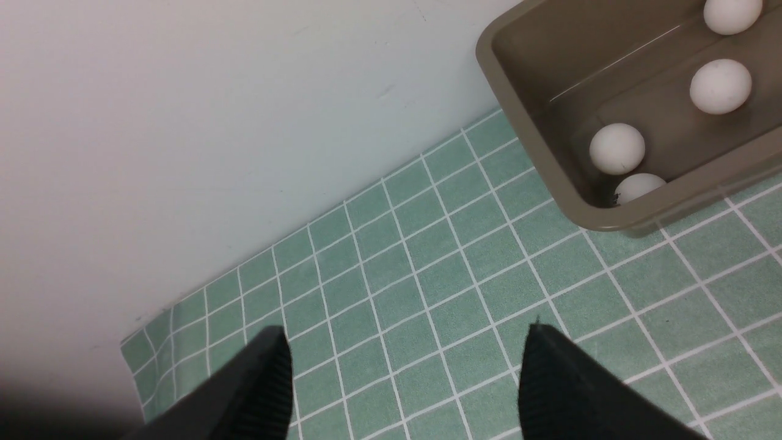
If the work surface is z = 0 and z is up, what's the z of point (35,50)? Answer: 11 inches
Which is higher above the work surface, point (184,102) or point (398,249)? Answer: Point (184,102)
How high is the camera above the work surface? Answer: 16 inches
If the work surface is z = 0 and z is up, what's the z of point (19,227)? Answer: 7 inches
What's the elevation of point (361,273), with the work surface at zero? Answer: 0 inches
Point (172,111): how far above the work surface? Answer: 8 inches
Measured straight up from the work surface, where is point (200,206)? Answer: 4 inches
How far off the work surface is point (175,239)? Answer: 3 inches
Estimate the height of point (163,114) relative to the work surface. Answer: 8 inches
